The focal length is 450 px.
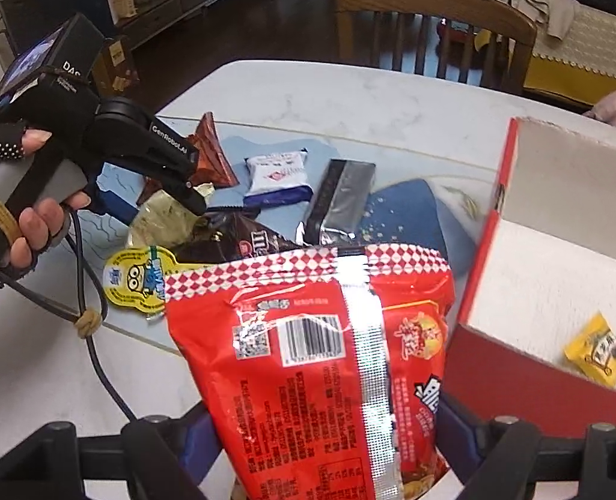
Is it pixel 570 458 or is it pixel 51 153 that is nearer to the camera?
pixel 570 458

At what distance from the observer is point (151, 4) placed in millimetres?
2351

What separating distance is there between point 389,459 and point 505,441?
0.149ft

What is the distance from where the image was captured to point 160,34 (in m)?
2.700

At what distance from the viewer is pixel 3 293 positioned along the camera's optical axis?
0.378 meters

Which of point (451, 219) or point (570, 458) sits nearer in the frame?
point (570, 458)

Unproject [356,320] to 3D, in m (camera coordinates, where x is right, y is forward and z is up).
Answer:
(0.013, 0.117, -0.019)

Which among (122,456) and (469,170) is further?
(469,170)

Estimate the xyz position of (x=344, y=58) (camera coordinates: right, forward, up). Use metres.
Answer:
(0.081, 0.993, 0.456)

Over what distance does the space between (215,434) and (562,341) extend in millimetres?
287

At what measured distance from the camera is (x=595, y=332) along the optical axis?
0.277 meters

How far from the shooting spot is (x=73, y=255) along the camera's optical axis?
40.2 centimetres

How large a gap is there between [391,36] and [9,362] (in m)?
2.728

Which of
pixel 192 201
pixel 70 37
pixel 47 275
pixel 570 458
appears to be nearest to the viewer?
pixel 570 458

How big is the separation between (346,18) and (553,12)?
110.6 centimetres

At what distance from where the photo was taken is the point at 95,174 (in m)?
0.286

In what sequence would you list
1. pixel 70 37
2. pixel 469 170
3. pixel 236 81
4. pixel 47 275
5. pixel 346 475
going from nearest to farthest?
pixel 346 475
pixel 70 37
pixel 47 275
pixel 469 170
pixel 236 81

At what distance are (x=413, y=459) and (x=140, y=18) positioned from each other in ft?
9.089

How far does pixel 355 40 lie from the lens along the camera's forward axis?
96.6 cm

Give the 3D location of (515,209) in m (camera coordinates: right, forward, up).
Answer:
(0.184, 0.370, 0.040)

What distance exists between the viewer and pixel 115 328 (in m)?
0.341

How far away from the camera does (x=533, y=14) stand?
146.1 cm

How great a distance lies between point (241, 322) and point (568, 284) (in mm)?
321
